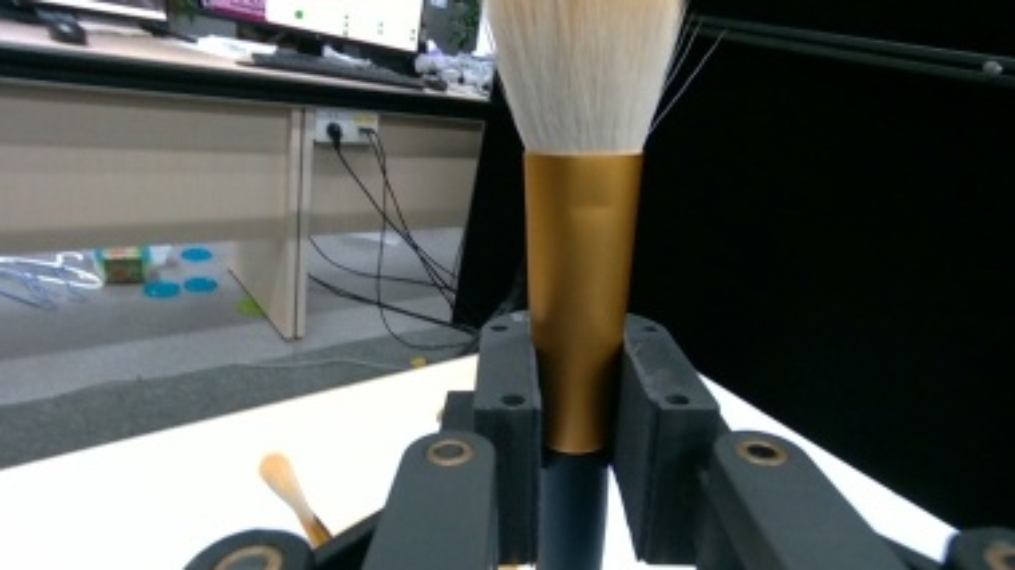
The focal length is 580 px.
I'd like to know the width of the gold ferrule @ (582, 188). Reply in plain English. The real width of the gold ferrule @ (582, 188) is roughly 1.5 centimetres.
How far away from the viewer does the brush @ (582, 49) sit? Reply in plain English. In this image, the depth of the brush @ (582, 49) is roughly 7.6 centimetres.
